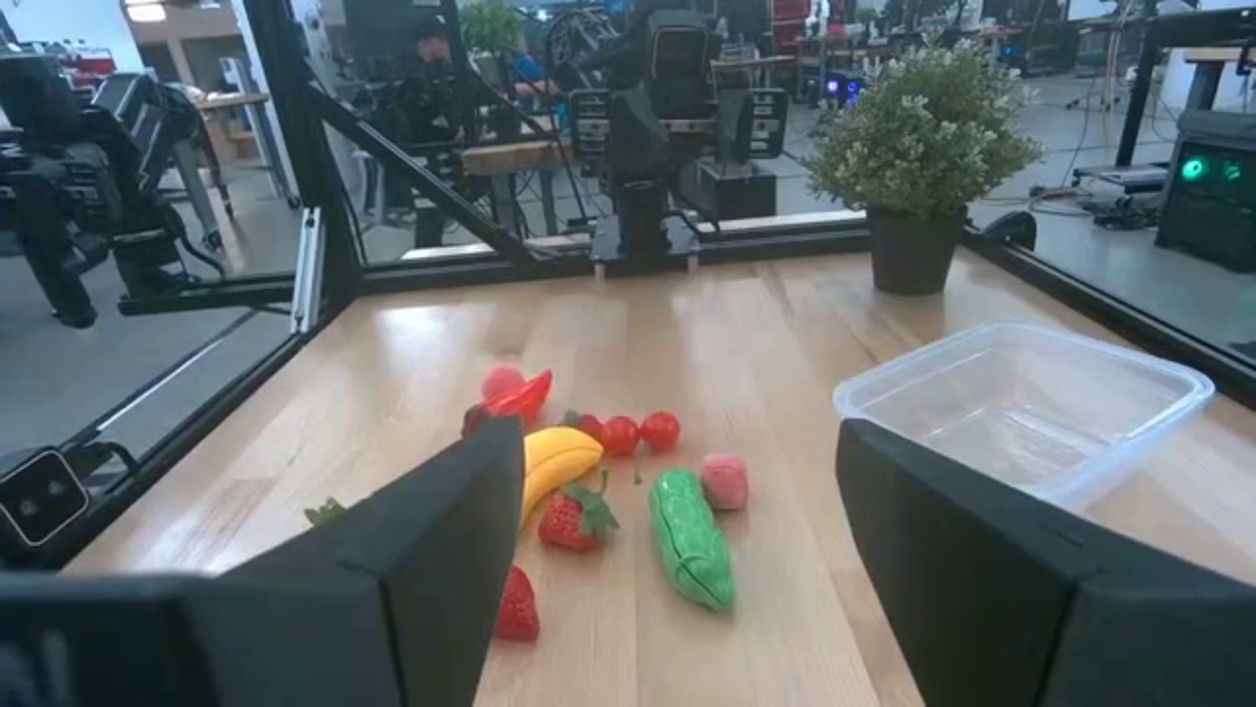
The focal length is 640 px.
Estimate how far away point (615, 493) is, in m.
0.383
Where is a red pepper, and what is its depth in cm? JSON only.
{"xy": [521, 401], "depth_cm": 45.0}
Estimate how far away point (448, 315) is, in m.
0.696
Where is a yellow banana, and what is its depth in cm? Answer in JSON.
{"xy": [560, 450], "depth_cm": 38.3}
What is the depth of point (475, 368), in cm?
56.2
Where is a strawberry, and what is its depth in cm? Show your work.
Location: (577, 521)
Edges: (540, 537), (605, 504)
Size in pixels = √((605 - 540)² + (537 - 504)²) = 73 px
True size ≈ 3.9 cm
Distance from the camera = focal length · true size / size in pixels = 640 · 3.9 / 73 = 34.2 cm
